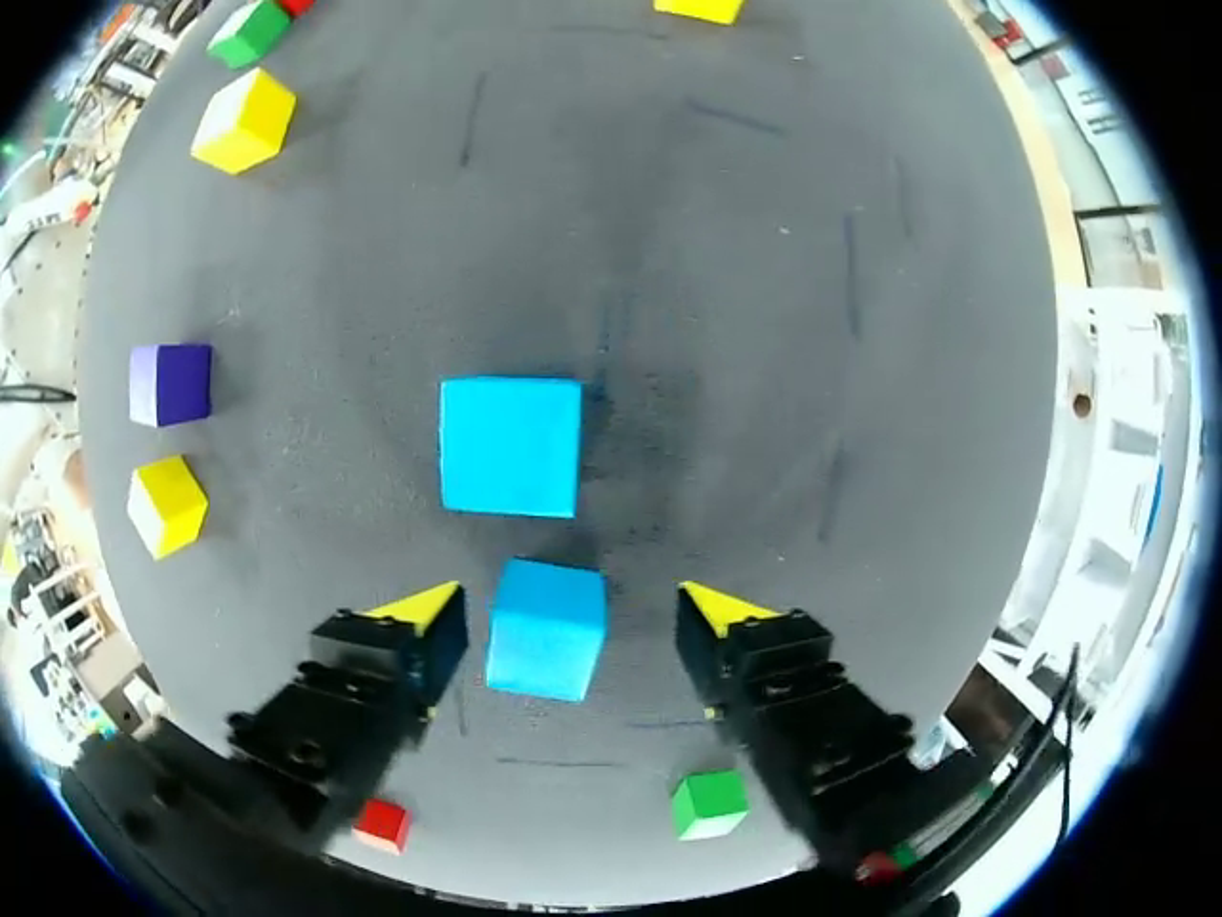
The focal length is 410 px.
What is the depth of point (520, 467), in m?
0.085
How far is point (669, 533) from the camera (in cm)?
11.9
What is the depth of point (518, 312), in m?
0.106
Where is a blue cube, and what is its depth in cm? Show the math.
Location: (510, 430)
Endpoints: (440, 447), (579, 447)
Apparent size = 579 - 440 = 139 px
True size ≈ 3.0 cm
Distance from the camera = focal length * true size / apparent size = 410 * 3.0 / 139 = 8.8 cm
